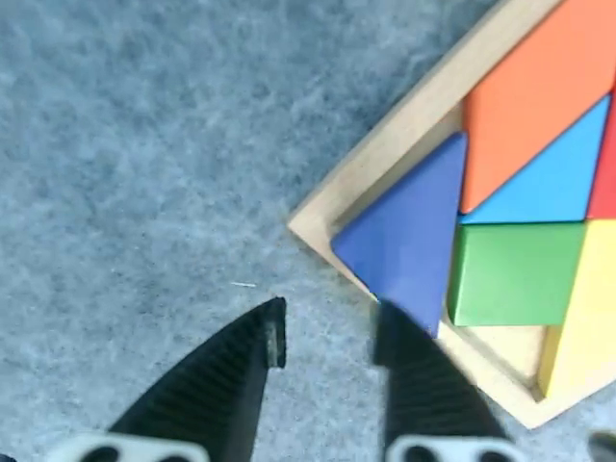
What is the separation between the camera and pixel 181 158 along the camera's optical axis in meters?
0.128

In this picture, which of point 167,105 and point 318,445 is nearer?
point 167,105

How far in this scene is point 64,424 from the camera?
174mm

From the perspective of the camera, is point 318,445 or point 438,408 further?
point 318,445

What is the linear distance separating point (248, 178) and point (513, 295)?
8.9 cm

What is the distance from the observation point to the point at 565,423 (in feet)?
0.554

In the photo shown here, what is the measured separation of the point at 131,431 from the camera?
0.255ft

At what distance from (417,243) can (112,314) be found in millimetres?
107

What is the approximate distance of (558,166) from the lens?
0.385 ft

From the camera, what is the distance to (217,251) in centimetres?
14.1

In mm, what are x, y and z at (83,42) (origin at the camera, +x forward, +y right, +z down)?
(116, -63, -50)

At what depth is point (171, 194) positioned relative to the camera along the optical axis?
13.3 cm

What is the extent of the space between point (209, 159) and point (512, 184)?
86mm

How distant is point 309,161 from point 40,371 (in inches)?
5.09

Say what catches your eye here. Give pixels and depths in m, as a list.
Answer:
- dark blue triangle (409, 232): 0.126 m

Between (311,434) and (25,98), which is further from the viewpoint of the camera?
(311,434)

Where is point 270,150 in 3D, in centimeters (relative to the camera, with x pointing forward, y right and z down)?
(12.7, -1.4, -2.4)

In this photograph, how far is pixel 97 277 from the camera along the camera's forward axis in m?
0.146
